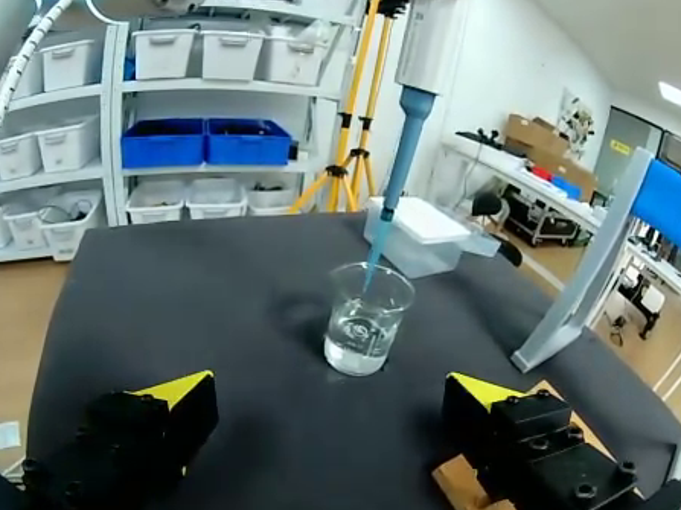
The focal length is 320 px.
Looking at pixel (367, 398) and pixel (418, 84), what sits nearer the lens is pixel (418, 84).
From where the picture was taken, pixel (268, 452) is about 0.191 m away.
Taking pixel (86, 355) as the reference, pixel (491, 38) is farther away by 2.062 m.
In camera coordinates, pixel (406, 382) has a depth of 0.271 m.
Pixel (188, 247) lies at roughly 0.392 m from the camera.
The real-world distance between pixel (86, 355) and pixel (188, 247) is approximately 0.208 m.
